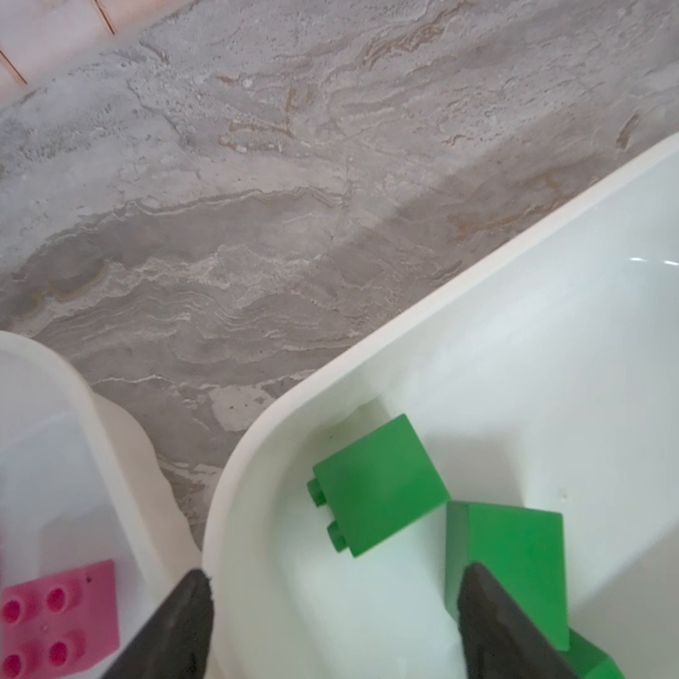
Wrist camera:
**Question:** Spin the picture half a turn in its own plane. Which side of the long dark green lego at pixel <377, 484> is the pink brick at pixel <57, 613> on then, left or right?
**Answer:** Right

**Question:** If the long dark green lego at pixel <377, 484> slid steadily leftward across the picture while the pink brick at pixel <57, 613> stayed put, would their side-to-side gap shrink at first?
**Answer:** Yes

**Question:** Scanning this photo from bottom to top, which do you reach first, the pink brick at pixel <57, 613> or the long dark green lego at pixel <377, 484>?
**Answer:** The pink brick

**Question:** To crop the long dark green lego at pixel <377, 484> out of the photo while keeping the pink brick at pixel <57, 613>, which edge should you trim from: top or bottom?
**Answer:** Top

